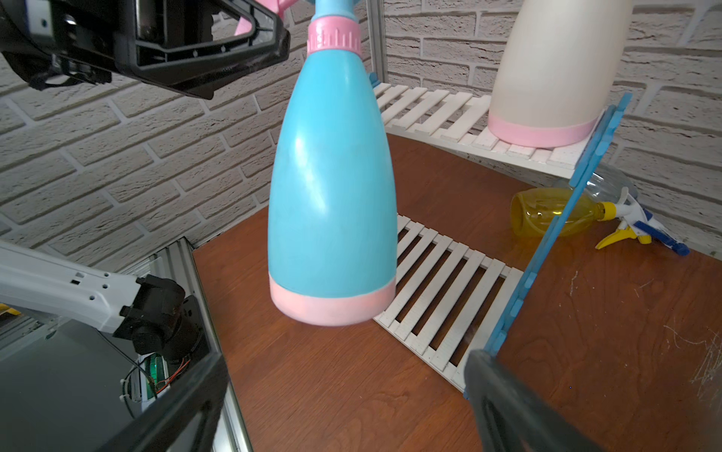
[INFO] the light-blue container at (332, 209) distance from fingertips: 0.06 meters
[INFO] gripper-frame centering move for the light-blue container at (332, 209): left 0.01 meters, up 0.04 meters
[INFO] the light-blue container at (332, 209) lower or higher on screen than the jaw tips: higher
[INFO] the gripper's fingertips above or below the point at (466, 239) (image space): below
